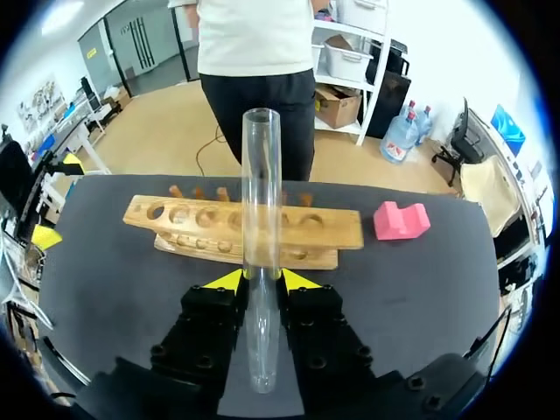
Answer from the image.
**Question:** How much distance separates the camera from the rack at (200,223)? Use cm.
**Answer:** 15.3 cm.

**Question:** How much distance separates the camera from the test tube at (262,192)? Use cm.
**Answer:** 10.1 cm.

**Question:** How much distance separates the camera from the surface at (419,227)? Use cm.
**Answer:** 19.5 cm.

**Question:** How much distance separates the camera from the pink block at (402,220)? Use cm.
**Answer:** 20.5 cm.

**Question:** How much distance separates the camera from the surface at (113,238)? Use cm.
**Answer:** 23.0 cm.

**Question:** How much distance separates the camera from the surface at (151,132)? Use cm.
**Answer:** 171.1 cm.

